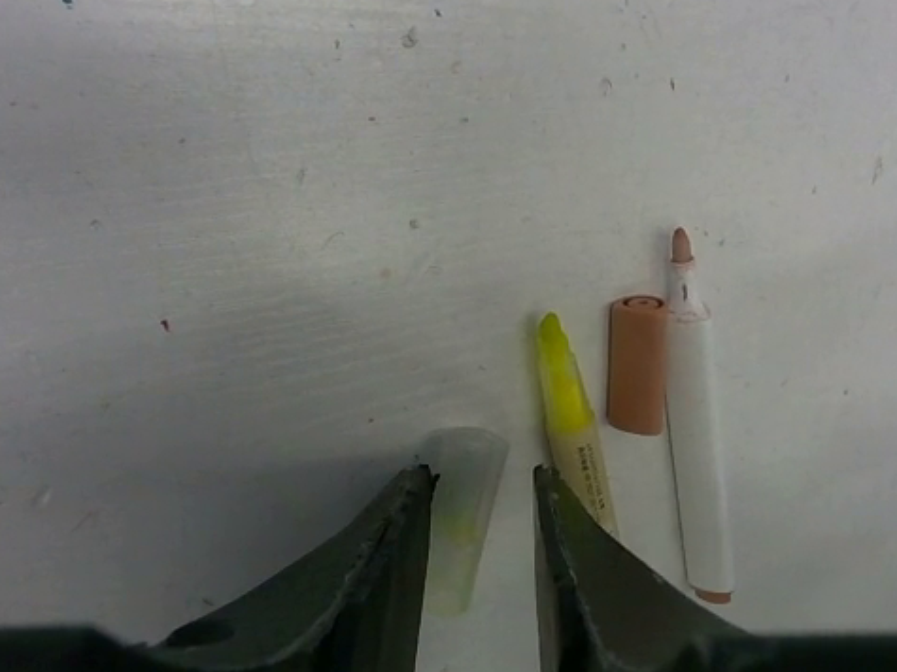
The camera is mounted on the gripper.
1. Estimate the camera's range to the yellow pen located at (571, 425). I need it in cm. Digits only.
16.0
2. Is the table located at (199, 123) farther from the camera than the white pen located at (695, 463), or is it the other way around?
white pen
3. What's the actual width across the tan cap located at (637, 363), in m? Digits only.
0.013
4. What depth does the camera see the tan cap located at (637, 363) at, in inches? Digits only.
6.4
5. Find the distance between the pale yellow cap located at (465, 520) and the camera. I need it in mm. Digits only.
160
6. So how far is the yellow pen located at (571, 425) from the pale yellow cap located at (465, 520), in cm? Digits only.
3.1
